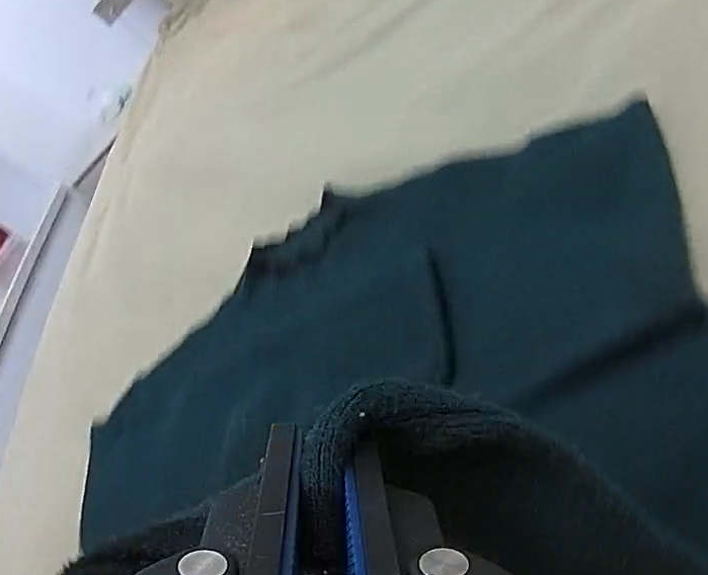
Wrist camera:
Point (510, 443) appears at a camera distance of 12.1 cm.
From the viewpoint of this photo, point (598, 418) is 24.8 cm away.
Measured from the camera, the farther of point (71, 94) and point (631, 282) is point (71, 94).
Point (130, 175) has a depth from the camera of 101.8 cm.
The estimated depth of point (426, 17) from the camera is 57.4 cm.
